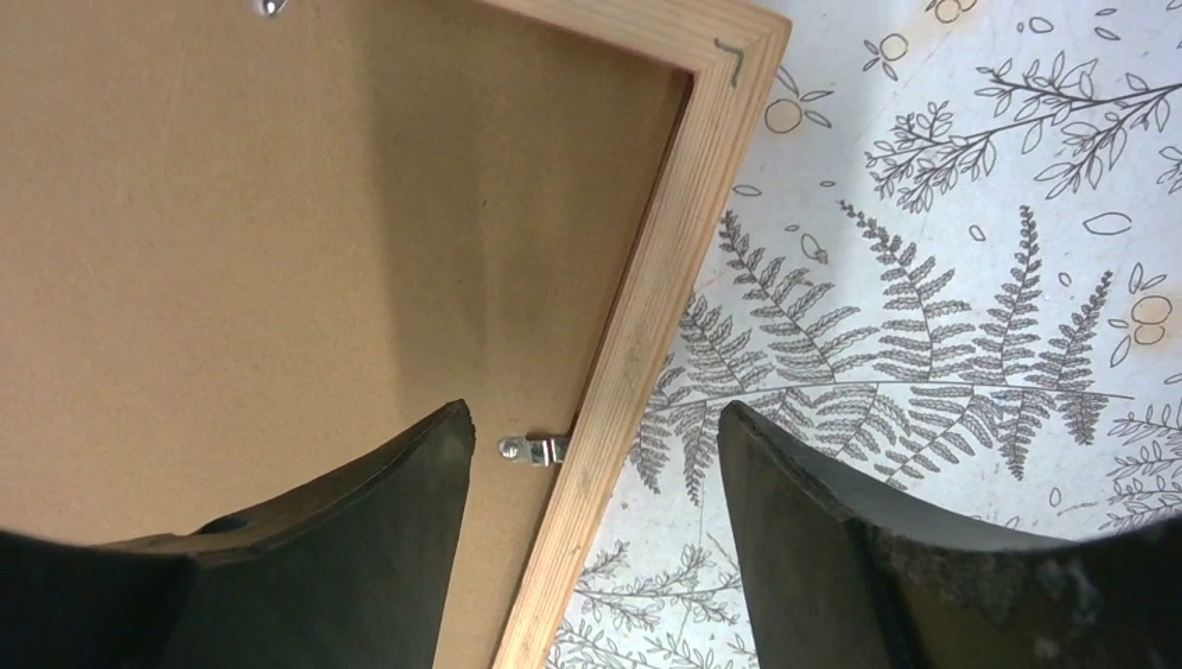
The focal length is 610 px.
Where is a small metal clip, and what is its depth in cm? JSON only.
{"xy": [540, 452], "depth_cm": 18.1}
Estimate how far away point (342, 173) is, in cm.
15.6
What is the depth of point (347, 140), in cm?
15.2
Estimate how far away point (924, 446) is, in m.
0.17
